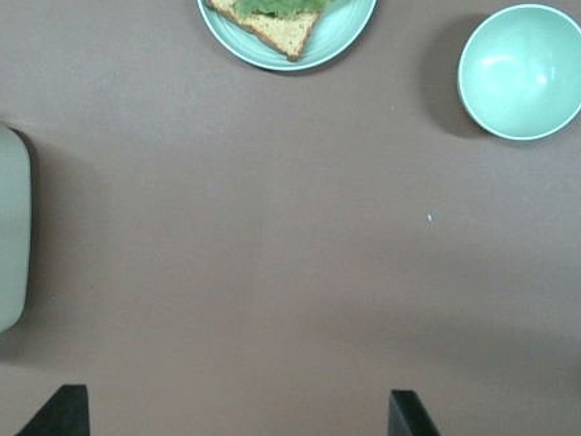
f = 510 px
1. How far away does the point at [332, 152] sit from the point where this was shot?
Maybe 23.3 inches.
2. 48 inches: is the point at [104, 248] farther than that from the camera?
No
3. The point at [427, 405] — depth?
Roughly 24.7 inches from the viewpoint.
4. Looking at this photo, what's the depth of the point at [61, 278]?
Roughly 24.2 inches.
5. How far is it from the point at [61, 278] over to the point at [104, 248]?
Looks like 2.7 inches.
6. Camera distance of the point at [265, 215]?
The point at [265, 215] sits about 23.7 inches away.
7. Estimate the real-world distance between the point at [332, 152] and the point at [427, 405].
Somewhere around 13.0 inches.
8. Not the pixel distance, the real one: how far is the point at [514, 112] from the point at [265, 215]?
It's about 11.8 inches.
